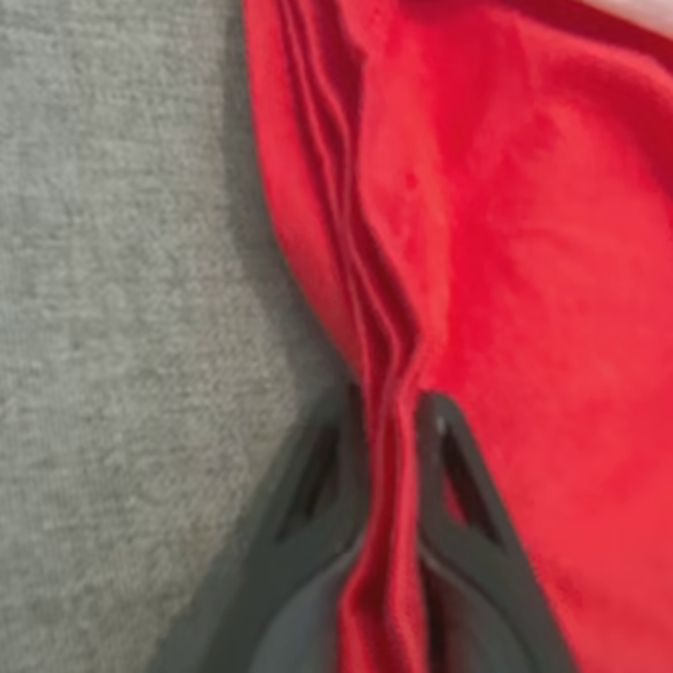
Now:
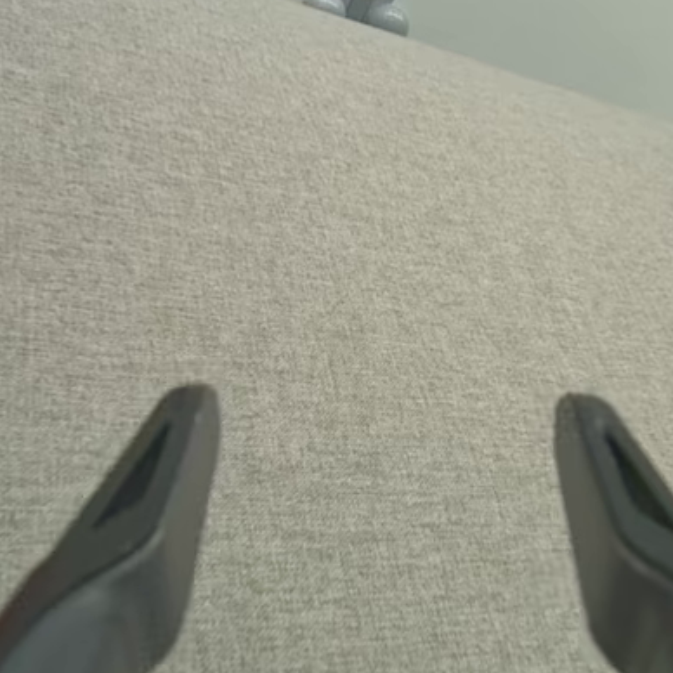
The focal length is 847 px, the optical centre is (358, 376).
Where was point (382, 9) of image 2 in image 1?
out of view
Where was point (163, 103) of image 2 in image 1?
out of view
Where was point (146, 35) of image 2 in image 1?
out of view
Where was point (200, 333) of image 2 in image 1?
out of view
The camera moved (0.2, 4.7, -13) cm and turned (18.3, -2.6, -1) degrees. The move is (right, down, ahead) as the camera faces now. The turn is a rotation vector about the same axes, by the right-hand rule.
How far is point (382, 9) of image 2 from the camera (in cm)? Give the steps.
Same point in image 1: out of view, so can't triangulate
Depth by eye ~ 67.1 cm
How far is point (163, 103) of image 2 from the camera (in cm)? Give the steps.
Same point in image 1: out of view, so can't triangulate
Depth by eye ~ 25.0 cm
